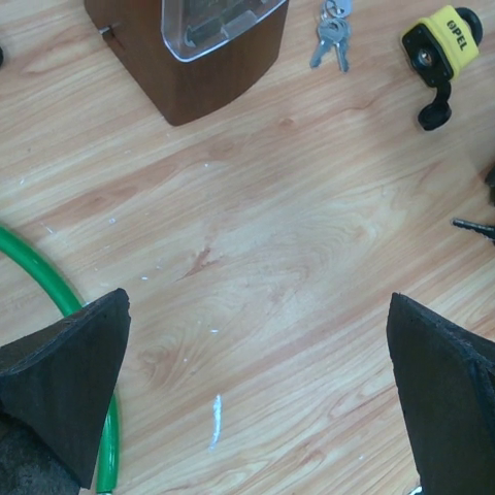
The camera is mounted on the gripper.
Question: Which way, right or left in the camera view, would the small yellow padlock @ <443, 38> need to slide to close the horizontal gap with the metronome @ <194, 46>?
Answer: Left

Question: If something struck the small yellow padlock @ <443, 38> on its left as seen in the photo, would the small yellow padlock @ <443, 38> move toward the edge or the middle of the frame?
Answer: The edge

